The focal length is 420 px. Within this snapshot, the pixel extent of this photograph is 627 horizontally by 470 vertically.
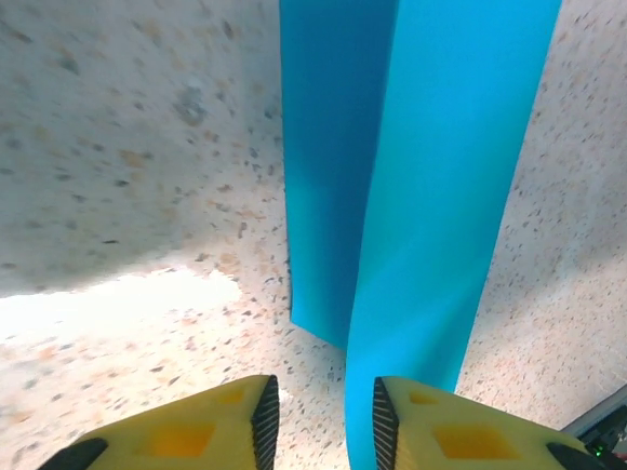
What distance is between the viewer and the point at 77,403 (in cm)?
11.6

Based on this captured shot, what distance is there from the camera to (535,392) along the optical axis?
30.5 centimetres

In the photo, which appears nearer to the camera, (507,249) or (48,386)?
(48,386)

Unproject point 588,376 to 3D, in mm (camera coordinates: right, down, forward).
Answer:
(241, 124, 359)

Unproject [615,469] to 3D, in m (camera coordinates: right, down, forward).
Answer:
(0.295, 0.229, 0.399)

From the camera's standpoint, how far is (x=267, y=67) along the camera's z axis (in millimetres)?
108

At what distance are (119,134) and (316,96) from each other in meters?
0.048

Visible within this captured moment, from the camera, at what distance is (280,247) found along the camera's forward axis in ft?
0.432

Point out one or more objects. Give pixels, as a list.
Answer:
- paper (439, 199)

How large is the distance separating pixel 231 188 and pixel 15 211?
4.9cm

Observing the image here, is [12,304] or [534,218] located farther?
[534,218]

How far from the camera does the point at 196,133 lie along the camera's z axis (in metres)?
0.105

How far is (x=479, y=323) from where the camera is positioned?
0.219m

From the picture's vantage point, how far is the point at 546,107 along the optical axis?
176 mm

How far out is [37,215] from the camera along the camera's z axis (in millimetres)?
93

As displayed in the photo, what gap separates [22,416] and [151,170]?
0.073 meters

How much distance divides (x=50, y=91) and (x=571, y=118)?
0.201 meters
